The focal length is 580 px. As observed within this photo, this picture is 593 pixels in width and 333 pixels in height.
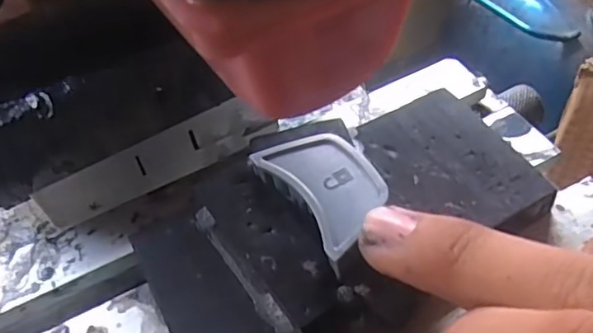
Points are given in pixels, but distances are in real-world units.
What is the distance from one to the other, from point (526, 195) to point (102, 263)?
0.388 ft

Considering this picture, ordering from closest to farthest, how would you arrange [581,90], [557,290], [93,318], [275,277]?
[557,290]
[275,277]
[93,318]
[581,90]

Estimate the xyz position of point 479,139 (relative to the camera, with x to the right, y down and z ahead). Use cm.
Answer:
(5.3, -0.8, 16.4)

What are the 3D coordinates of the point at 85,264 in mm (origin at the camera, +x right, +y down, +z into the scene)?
(-59, 28, 164)

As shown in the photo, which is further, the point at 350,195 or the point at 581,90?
the point at 581,90

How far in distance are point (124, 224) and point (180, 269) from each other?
3.4 cm

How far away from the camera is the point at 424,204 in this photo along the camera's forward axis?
15.1cm

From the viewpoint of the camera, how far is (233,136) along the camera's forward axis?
0.795ft

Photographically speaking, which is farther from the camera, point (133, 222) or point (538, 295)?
point (133, 222)

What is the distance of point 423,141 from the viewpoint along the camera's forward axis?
0.166 metres

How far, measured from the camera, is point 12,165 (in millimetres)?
163

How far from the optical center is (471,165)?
0.520 ft

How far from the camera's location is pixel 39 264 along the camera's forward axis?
6.48 inches

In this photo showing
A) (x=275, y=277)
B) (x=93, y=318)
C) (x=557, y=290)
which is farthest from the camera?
(x=93, y=318)

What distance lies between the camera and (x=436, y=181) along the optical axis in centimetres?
15.6

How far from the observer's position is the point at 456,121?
0.170 metres

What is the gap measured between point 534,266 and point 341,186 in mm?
52

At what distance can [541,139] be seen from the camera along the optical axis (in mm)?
175

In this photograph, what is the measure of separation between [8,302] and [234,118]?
11.1cm

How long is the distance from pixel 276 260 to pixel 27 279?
0.250 ft

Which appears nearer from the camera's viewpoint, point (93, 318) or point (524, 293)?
point (524, 293)

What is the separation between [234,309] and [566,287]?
75mm

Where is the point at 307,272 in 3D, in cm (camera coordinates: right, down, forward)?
(0.3, 2.4, 13.0)
